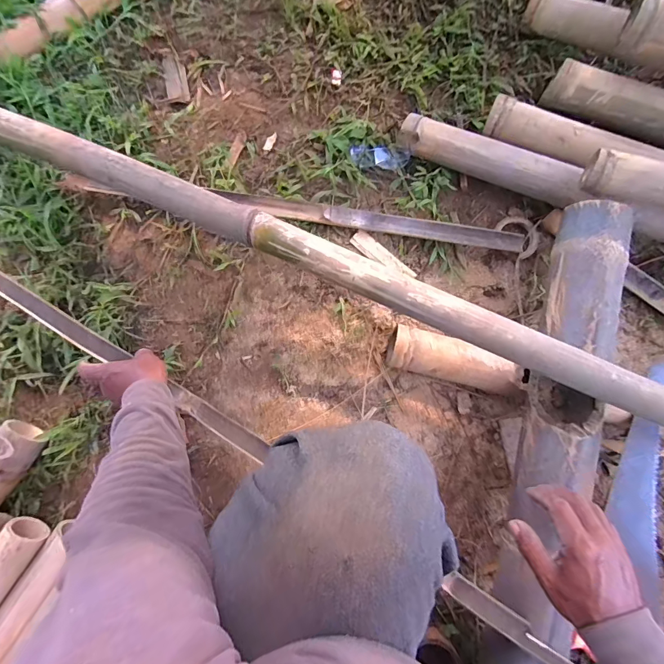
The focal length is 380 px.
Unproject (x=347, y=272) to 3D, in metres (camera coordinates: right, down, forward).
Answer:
(0.021, -0.080, 0.508)

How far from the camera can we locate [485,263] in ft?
2.346

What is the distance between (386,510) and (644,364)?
70.3cm

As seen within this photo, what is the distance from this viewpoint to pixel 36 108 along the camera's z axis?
71.3cm

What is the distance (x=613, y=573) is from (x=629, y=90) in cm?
77.6

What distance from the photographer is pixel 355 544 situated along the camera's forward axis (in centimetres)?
21.7

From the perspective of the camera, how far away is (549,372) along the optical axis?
0.485 m

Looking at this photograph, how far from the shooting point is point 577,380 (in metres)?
0.476

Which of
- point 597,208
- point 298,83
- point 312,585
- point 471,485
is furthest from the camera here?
point 298,83

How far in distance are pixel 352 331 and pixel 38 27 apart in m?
0.847

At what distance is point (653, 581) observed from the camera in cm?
61.4

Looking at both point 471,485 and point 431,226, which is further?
point 431,226

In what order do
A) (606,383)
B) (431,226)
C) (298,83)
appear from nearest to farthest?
(606,383) → (431,226) → (298,83)

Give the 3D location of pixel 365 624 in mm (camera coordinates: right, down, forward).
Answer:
(20, 170, 226)

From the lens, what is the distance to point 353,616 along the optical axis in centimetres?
22.1

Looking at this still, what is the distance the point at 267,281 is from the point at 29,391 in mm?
452

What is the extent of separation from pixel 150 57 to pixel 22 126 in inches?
13.04

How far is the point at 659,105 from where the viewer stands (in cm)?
67.1

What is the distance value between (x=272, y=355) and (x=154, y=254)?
11.49 inches

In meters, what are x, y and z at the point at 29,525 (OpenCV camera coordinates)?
(-0.442, 0.282, 0.563)

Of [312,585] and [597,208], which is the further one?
[597,208]

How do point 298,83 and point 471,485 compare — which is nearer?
point 471,485

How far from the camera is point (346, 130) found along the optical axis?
2.386ft
